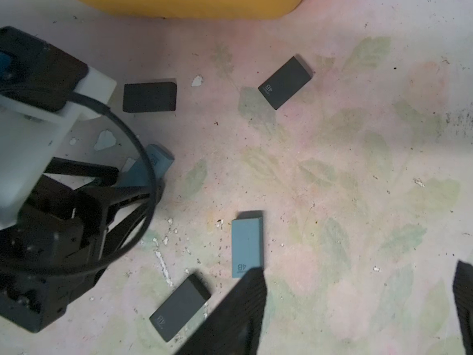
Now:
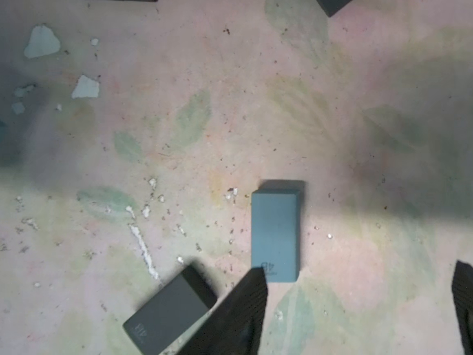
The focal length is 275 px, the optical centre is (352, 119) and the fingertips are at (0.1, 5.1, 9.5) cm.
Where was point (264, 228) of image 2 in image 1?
[240, 242]
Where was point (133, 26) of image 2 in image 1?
[160, 125]
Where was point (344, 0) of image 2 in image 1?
[284, 99]
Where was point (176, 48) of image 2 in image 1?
[186, 136]
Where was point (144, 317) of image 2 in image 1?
[163, 311]
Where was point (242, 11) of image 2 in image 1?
[225, 111]
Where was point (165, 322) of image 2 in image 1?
[177, 312]
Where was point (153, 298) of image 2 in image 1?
[168, 299]
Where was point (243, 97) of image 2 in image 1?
[226, 161]
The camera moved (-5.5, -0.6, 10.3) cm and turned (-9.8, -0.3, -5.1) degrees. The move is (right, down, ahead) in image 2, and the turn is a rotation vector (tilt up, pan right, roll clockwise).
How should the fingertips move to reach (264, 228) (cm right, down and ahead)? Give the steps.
Match in image 1: (240, 242)
Lens distortion: small, but non-square pixels can throw off triangulation
Depth ~ 14.6 cm
Right of the camera ~ -4.6 cm
Down from the camera ~ 5.4 cm
Offset = (right, down, depth) - fingertips = (-4.6, 5.4, 14.6) - (0.1, 5.1, 9.5) = (-4.7, 0.3, 5.1) cm
Between the fingers? no
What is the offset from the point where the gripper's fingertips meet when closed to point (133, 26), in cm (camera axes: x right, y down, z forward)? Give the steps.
Match in image 1: (160, 125)
Lens distortion: small, but non-square pixels can throw off triangulation
Depth ~ 15.7 cm
Right of the camera ~ -12.6 cm
Down from the camera ~ -4.9 cm
Offset = (right, down, depth) - fingertips = (-12.6, -4.9, 15.7) - (0.1, 5.1, 9.5) = (-12.7, -10.0, 6.2) cm
Between the fingers? no
